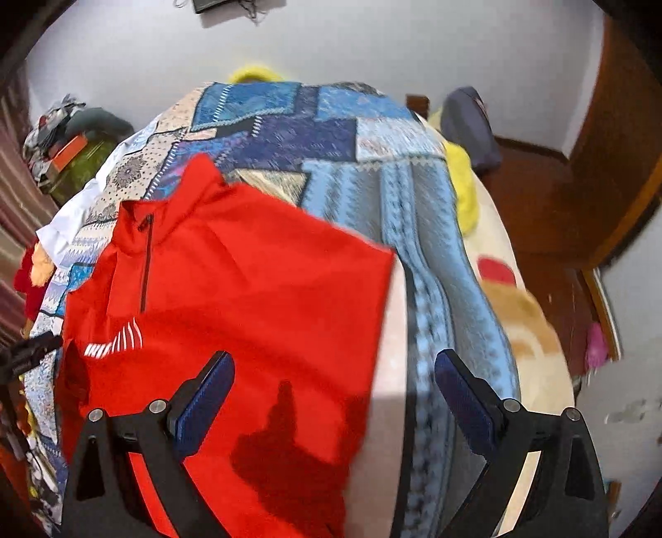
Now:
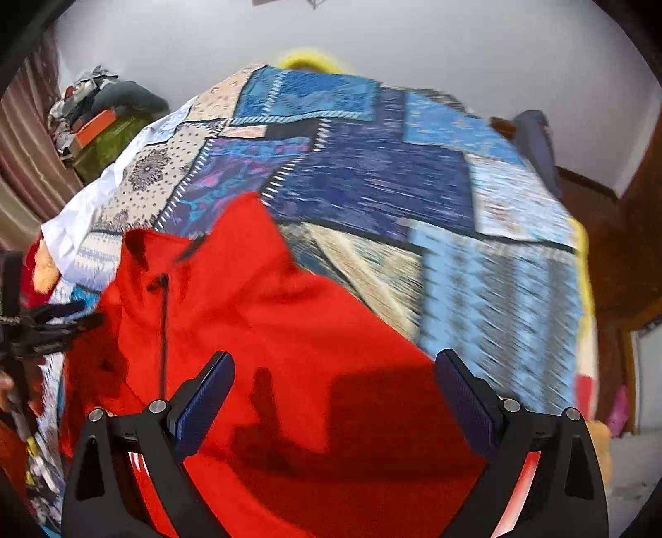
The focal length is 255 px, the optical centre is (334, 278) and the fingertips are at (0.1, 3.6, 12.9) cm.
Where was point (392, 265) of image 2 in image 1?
[285, 180]
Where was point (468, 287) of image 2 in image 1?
[341, 186]
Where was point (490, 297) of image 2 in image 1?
[359, 190]
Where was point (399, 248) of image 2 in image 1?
[292, 173]
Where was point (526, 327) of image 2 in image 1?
[391, 203]
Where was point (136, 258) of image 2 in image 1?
[129, 214]
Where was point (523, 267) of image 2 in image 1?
[389, 171]
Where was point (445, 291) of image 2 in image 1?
[321, 189]
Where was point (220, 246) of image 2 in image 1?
[185, 186]
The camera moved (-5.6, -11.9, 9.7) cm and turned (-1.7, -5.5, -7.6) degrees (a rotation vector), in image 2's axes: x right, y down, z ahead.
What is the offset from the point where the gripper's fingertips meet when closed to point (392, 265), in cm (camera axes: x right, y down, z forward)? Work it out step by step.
In image 1: (285, 180)
Lens distortion: too large to triangulate
Depth by eye ≈ 18.4 cm
Right of the camera = (x − centre x) × depth ÷ focal length = (392 − 334) × 18.4 ÷ 255 = 4.2 cm
Down from the camera = (y − centre y) × depth ÷ focal length = (265 − 278) × 18.4 ÷ 255 = -0.9 cm
Offset = (right, down, depth) − fingertips = (4.2, -0.9, 18.4) − (0.1, 3.6, 12.9) = (4.1, -4.5, 5.5) cm
Is that point where the fingertips would close? no
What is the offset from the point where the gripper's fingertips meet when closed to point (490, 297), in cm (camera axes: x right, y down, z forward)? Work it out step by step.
In image 1: (359, 190)
Lens distortion: too large to triangulate
Depth by eye ≈ 17.9 cm
Right of the camera ≈ 12.7 cm
Down from the camera ≈ 1.5 cm
Offset = (right, down, depth) − fingertips = (12.7, 1.5, 17.9) − (0.1, 3.6, 12.9) = (12.6, -2.1, 5.0) cm
Is that point where the fingertips would close? no
